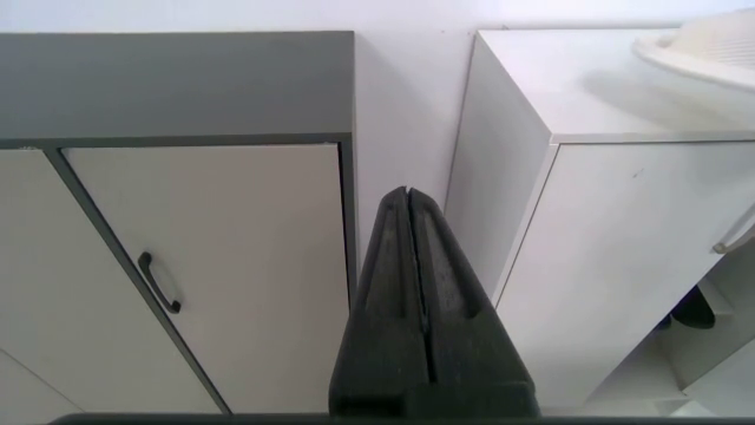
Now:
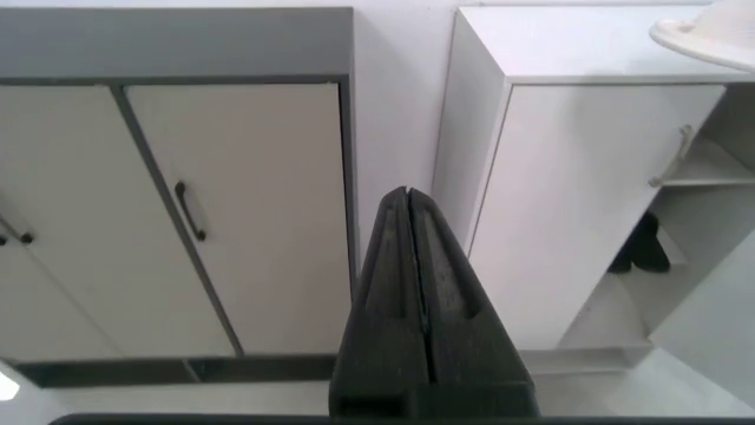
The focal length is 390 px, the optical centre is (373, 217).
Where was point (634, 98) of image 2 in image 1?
[712, 156]
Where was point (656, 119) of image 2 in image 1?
[736, 180]
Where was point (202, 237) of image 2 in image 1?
[176, 309]
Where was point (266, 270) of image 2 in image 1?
[253, 339]
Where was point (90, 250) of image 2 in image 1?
[43, 321]
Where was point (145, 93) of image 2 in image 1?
[92, 156]
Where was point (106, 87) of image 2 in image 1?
[38, 150]
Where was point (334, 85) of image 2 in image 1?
[333, 144]
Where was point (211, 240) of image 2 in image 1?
[186, 310]
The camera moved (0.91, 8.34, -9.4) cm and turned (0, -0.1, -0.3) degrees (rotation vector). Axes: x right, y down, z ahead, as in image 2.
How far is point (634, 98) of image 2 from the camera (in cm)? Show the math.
Same point in image 1: (712, 156)
Lens distortion: small
With the camera's turn undone = (712, 156) rotated by (0, 0.1, 0.3) degrees = (714, 158)
Shift in x = 714 - 634 = 80 px
Pixels from centre = 714 - 373 = 341 px
Depth = (focal length * move right - pixels from centre * move ahead) / shift = (390 * 0.91 - 341 * (-9.4)) / 80 = (354.9 - (-3205.4)) / 80 = 3560.3 / 80 = 44.5 cm
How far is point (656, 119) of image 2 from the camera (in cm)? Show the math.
Same point in image 1: (736, 180)
Lens distortion: small
With the camera's turn undone = (736, 180) rotated by (0, 0.1, 0.3) degrees = (737, 182)
Shift in x = 737 - 656 = 81 px
Pixels from centre = 737 - 373 = 364 px
Depth = (focal length * move right - pixels from centre * move ahead) / shift = (390 * 0.91 - 364 * (-9.4)) / 81 = (354.9 - (-3421.6)) / 81 = 3776.5 / 81 = 46.6 cm
